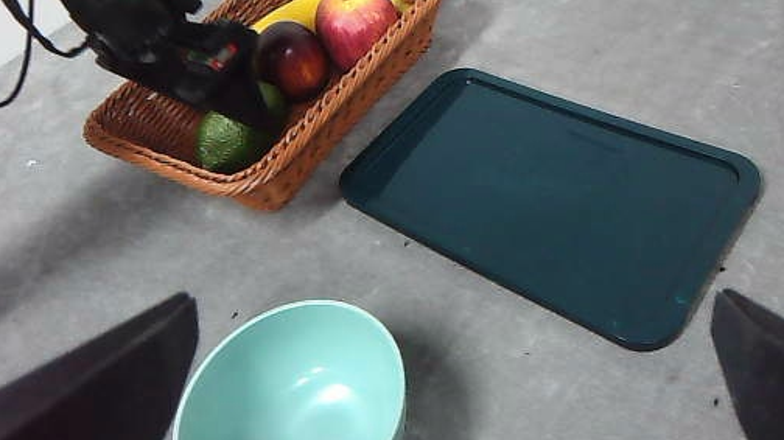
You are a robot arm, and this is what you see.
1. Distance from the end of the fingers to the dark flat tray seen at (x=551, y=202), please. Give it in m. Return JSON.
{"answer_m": 0.366}
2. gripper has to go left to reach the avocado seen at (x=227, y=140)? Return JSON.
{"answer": true}
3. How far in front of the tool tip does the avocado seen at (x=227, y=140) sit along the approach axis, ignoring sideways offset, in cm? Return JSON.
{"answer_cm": 39.1}
